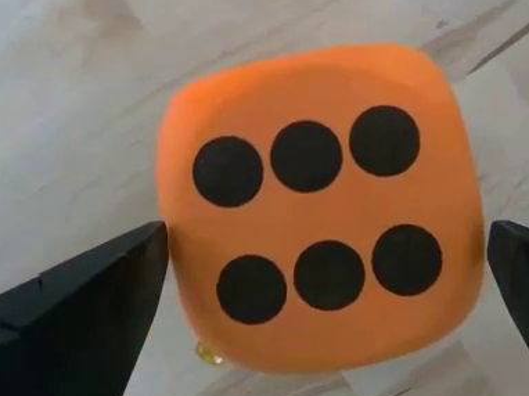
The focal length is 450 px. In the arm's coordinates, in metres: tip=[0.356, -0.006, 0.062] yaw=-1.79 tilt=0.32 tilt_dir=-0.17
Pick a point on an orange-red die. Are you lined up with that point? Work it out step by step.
Orange-red die: pixel (319, 195)
Spot straight below the gripper: (332, 237)
Offset right in the picture ≈ -0.004 m
Offset up in the picture ≈ 0.011 m
Picture right, in the arm's axes = (cos(yaw), sin(yaw)) = (cos(-1.79), sin(-1.79)) = (-0.217, -0.976)
Picture up, in the arm's axes = (-sin(yaw), cos(yaw)) = (0.976, -0.217)
Move = offset right · picture right + offset up · picture up = -0.004 · (-0.217, -0.976) + 0.011 · (0.976, -0.217) = (0.012, 0.002) m
Goal = tip + move = (0.356, -0.006) + (0.012, 0.002) = (0.368, -0.004) m
Distance to move = √(0.012² + 0.002²) = 0.012 m
Lined up (within 0.02 m)? 0.012 < 0.02, so yes
